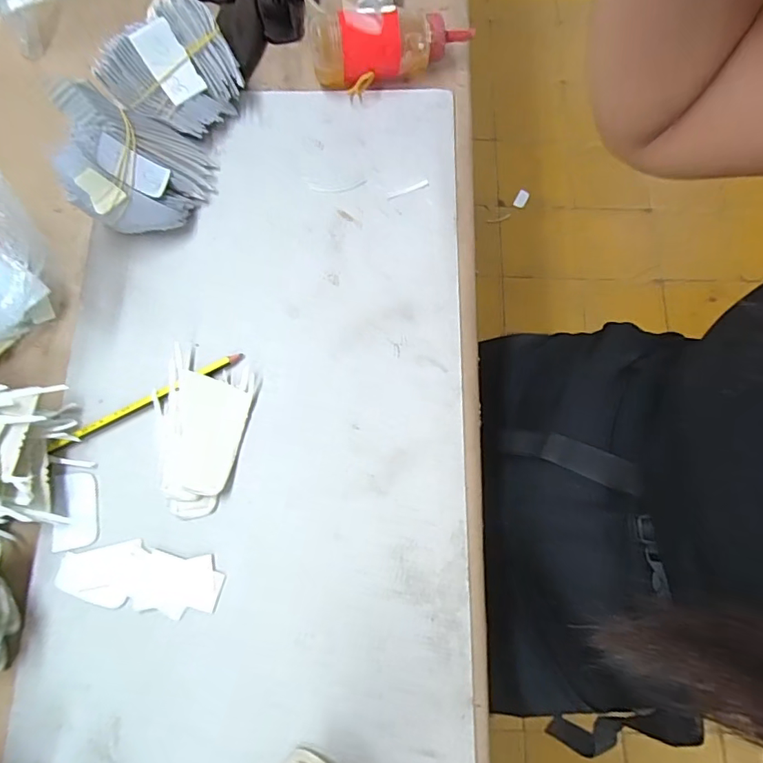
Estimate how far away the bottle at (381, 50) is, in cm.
41.9
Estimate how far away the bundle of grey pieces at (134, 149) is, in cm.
38.4
